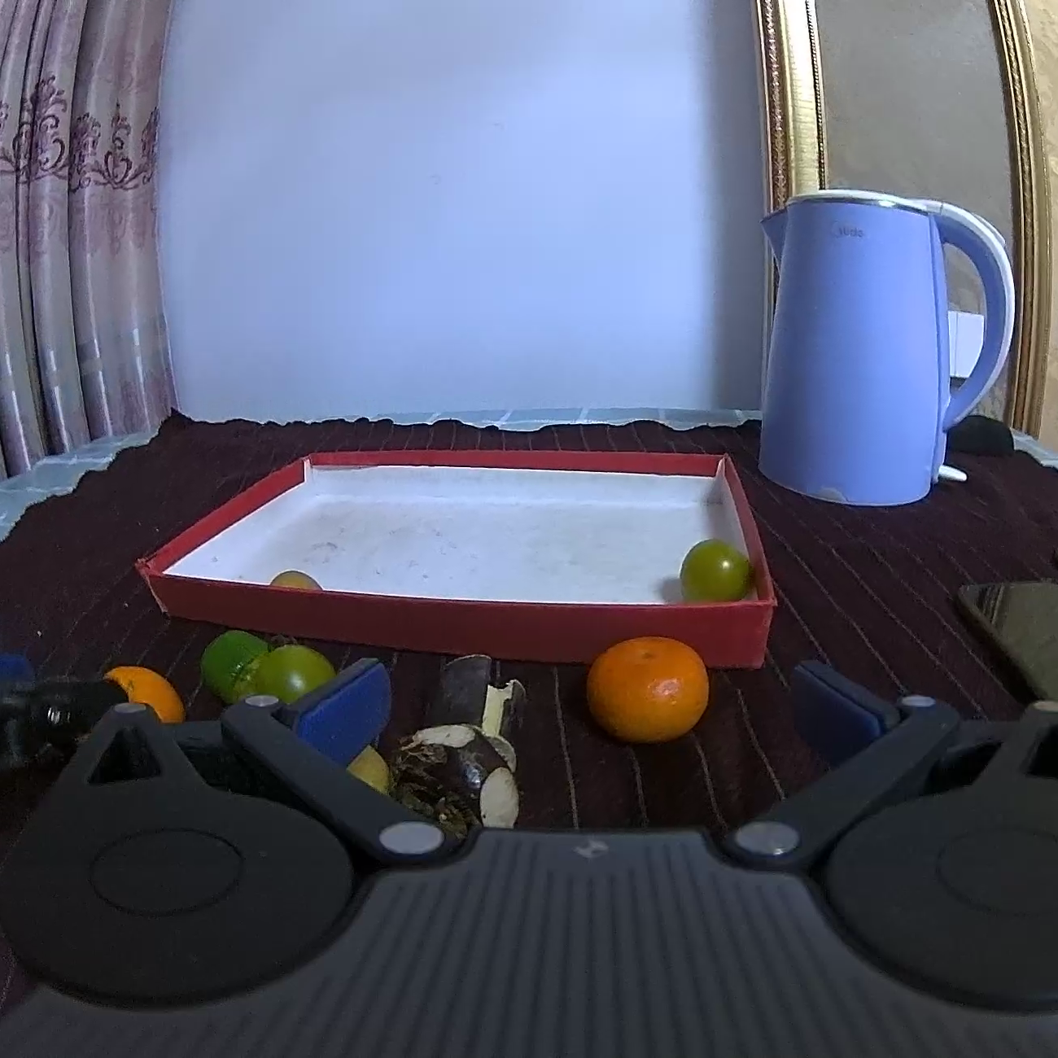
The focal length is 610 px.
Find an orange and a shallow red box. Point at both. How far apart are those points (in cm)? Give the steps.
Orange: at (649, 688), depth: about 20.1 cm
Shallow red box: at (535, 556), depth: about 34.3 cm
Difference in the image plane: about 6.2 cm
Depth difference = 34.3 - 20.1 = 14.2 cm
Distance = sqrt(difference in the image plane^2 + depth difference^2) = sqrt(6.2^2 + 14.2^2) = 15.5 cm
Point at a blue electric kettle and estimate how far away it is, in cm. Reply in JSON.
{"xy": [861, 405], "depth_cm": 40.2}
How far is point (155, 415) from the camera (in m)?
1.099
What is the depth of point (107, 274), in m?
0.894
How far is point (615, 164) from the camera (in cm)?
79.5
